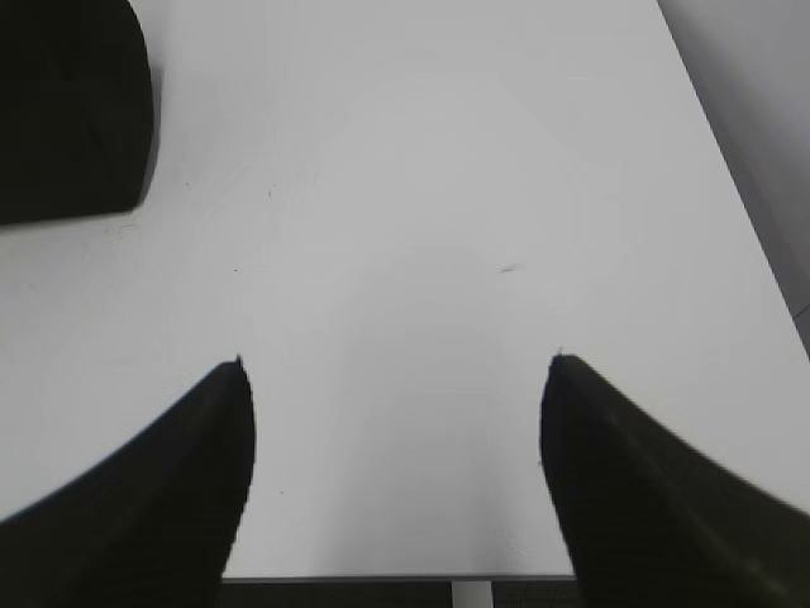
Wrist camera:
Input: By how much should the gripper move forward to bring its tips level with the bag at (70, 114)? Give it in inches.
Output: 10 in more.
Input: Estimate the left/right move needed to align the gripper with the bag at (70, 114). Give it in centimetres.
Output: It comes to 18 cm left.
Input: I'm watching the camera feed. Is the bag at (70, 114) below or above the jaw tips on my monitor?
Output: In the camera image, the bag at (70, 114) is above the jaw tips.
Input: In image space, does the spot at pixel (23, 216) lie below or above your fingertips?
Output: In the photo, the spot at pixel (23, 216) is above the fingertips.
